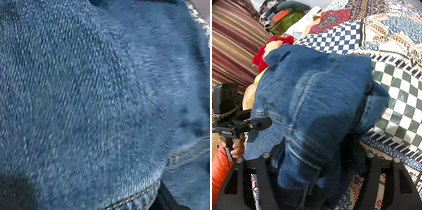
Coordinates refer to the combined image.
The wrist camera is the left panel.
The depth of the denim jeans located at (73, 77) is 0.073 meters.
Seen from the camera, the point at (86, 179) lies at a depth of 0.070 meters.
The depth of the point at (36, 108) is 0.071 meters.
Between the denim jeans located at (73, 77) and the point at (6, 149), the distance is 0.032 meters.
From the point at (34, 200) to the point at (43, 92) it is 0.034 meters.
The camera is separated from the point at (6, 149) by 0.067 meters.
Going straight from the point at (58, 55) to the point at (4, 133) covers 0.031 meters.
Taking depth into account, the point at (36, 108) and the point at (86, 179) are 0.027 meters apart.
